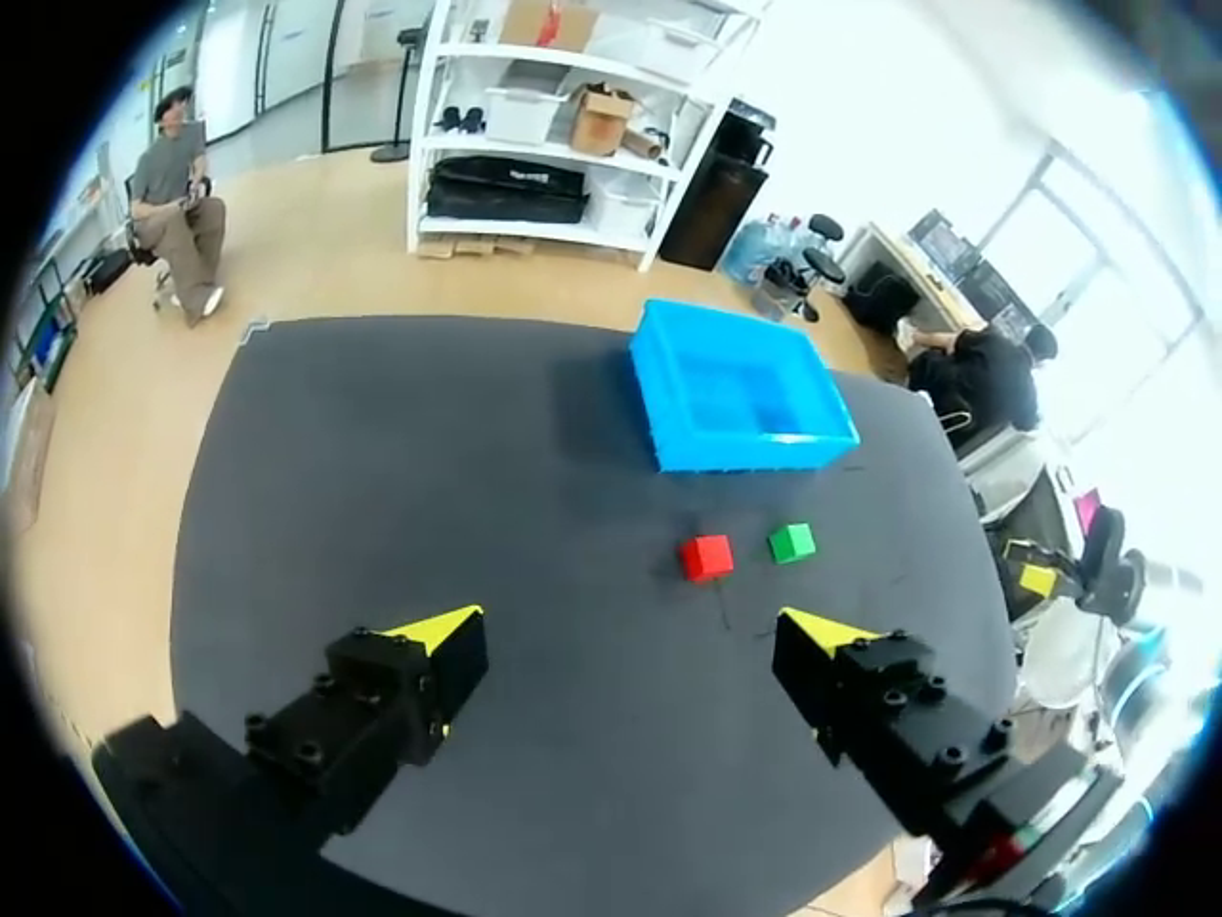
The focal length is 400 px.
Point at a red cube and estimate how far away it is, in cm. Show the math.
Pixel: (707, 554)
Edge pixels: (684, 565), (730, 550)
Size in pixels = √((730 - 684)² + (565 - 550)²) = 48 px
Actual size ≈ 3.9 cm
Depth = focal length × actual size / size in pixels = 400 × 3.9 / 48 = 32.5 cm
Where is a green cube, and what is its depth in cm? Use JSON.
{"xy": [791, 543], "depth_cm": 34.7}
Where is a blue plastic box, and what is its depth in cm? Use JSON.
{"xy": [739, 392], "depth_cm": 45.7}
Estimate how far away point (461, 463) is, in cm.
30.8
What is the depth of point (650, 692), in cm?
26.7
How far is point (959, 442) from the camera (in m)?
1.625
